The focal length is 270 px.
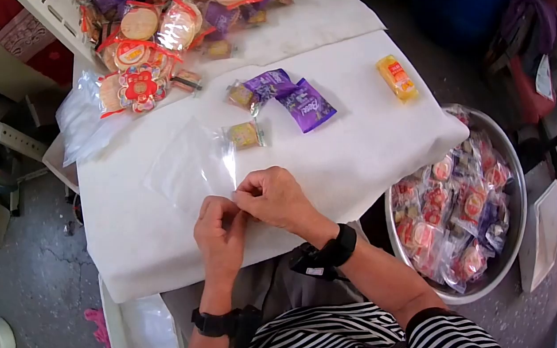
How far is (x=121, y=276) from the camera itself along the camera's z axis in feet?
1.279

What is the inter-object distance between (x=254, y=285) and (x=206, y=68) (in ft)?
1.390

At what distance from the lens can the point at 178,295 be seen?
1.411 ft

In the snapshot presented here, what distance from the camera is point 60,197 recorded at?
2.905 ft

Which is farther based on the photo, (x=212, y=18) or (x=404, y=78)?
(x=212, y=18)

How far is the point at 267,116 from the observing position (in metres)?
0.438

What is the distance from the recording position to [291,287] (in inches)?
19.71

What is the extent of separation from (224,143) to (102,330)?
90.2 centimetres

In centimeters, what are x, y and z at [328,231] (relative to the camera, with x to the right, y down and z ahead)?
(6.3, 7.0, 32.9)

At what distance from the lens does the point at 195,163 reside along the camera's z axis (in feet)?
1.419

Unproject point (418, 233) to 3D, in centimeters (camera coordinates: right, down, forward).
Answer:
(43.8, 18.4, 74.8)

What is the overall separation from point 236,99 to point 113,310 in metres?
0.674

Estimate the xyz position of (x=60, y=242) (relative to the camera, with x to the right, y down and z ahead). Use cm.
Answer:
(-87.4, 31.0, 83.8)

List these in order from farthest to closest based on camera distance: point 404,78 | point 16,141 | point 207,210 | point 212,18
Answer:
point 16,141
point 212,18
point 404,78
point 207,210

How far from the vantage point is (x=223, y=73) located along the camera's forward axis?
46.4 centimetres

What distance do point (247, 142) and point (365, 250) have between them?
0.773ft

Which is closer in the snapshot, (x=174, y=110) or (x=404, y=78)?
(x=404, y=78)

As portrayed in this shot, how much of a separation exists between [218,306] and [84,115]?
0.478m

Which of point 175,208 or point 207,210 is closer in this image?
point 207,210

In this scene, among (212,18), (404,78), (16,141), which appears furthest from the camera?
(16,141)

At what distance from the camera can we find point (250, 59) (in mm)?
468

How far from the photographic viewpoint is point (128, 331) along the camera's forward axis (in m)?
0.621

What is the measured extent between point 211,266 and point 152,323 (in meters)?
0.477
